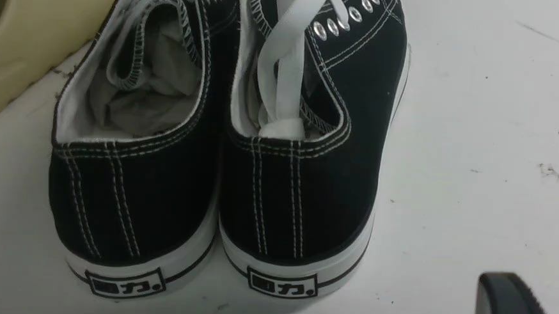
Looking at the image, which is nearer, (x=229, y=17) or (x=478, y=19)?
(x=229, y=17)

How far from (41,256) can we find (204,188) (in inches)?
3.75

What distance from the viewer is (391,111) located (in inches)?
12.61

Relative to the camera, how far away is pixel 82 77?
0.268 m

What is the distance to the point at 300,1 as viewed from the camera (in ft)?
0.822

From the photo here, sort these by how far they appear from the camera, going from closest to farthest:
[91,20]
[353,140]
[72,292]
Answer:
[353,140], [72,292], [91,20]

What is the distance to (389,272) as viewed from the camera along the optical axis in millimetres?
261

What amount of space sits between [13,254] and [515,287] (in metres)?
0.243

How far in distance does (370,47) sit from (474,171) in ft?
0.292

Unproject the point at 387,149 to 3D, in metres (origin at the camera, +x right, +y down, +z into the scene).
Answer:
(0.061, -0.004, 0.325)

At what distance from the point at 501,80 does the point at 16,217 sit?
0.971 feet

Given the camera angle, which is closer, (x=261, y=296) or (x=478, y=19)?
(x=261, y=296)

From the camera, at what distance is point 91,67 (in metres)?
0.275

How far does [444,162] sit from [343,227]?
0.120m

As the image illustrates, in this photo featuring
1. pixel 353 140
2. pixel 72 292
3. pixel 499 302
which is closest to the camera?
pixel 499 302

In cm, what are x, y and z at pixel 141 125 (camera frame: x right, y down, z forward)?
(-7.1, -1.6, 30.5)

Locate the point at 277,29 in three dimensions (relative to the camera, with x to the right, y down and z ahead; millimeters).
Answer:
(-1, -54, 248)

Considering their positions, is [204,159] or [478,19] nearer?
[204,159]

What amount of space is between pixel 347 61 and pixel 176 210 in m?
0.107

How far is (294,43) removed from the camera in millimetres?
250

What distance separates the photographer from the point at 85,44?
42.2cm

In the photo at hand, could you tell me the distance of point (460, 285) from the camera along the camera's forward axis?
254 millimetres

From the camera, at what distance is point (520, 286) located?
4.22 inches
